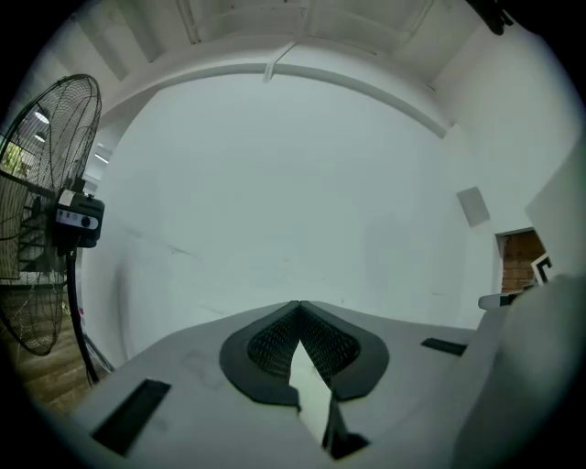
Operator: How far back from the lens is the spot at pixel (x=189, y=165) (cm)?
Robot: 40.9 cm
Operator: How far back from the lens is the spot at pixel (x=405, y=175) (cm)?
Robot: 46.3 cm
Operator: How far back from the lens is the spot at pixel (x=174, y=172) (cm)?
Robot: 40.2 cm
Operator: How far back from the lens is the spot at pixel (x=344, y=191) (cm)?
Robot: 42.9 cm
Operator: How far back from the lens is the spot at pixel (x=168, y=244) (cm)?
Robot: 36.7 cm
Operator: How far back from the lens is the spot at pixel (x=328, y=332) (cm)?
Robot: 7.2 cm
